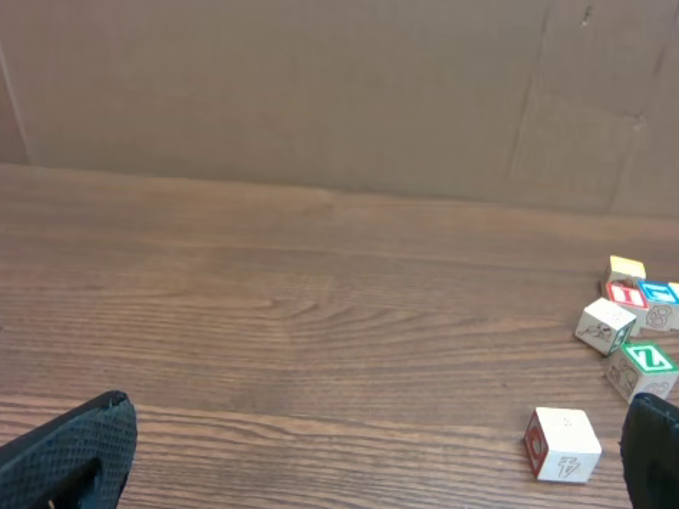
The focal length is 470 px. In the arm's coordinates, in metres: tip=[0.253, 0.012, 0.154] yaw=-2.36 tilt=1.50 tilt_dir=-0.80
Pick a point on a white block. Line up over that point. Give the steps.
White block: pixel (560, 439)
Going straight down, the gripper lands: below the image
Gap right in the image: about 0.118 m
Gap up in the image: about 0.108 m
Image right, in the arm's axes = (cos(yaw), sin(yaw)) = (cos(-2.36), sin(-2.36)) = (-0.710, -0.704)
Image up, in the arm's axes = (-sin(yaw), cos(yaw)) = (0.704, -0.710)
Move = gap right * image right + gap up * image up = 0.118 * (-0.710, -0.704) + 0.108 * (0.704, -0.710) = (-0.008, -0.160) m
Target = tip + move = (0.253, 0.012) + (-0.008, -0.160) = (0.245, -0.148) m
Length of the move = sqrt((-0.008)^2 + (-0.160)^2) = 0.160 m
Lined up before the move (within 0.02 m)? 0.160 >= 0.02, so no
